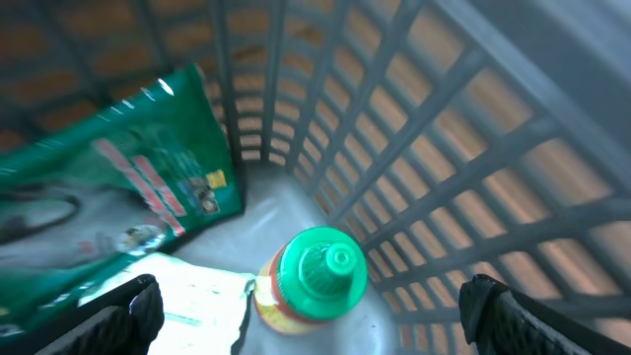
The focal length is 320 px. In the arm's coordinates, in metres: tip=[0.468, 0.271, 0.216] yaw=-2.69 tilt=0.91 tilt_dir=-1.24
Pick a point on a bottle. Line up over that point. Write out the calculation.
Bottle: pixel (312, 280)
Where the gripper would land: (297, 301)
Gap right in the picture ≈ 0.005 m
Gap up in the picture ≈ 0.008 m
Picture right, in the arm's axes = (cos(yaw), sin(yaw)) = (cos(-2.69), sin(-2.69)) = (-0.900, -0.436)
Picture up, in the arm's axes = (-sin(yaw), cos(yaw)) = (0.436, -0.900)
Move = gap right × picture right + gap up × picture up = 0.005 × (-0.900, -0.436) + 0.008 × (0.436, -0.900) = (-0.001, -0.009) m
Target = tip + move = (0.468, 0.271) + (-0.001, -0.009) = (0.467, 0.262) m
Distance to move = √((-0.001)² + (-0.009)²) = 0.009 m
Lined up before moving (within 0.02 m)? 0.009 < 0.02, so yes
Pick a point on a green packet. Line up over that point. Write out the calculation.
Green packet: pixel (123, 182)
Where the gripper would land: (297, 301)
Gap right in the picture ≈ -0.105 m
Gap up in the picture ≈ 0.070 m
Picture right, in the arm's axes = (cos(yaw), sin(yaw)) = (cos(-2.69), sin(-2.69)) = (-0.900, -0.436)
Picture up, in the arm's axes = (-sin(yaw), cos(yaw)) = (0.436, -0.900)
Move = gap right × picture right + gap up × picture up = -0.105 × (-0.900, -0.436) + 0.070 × (0.436, -0.900) = (0.125, -0.017) m
Target = tip + move = (0.468, 0.271) + (0.125, -0.017) = (0.593, 0.254) m
Distance to move = √(0.125² + (-0.017)²) = 0.126 m
Lined up before moving (within 0.02 m)? 0.126 ≥ 0.02, so no
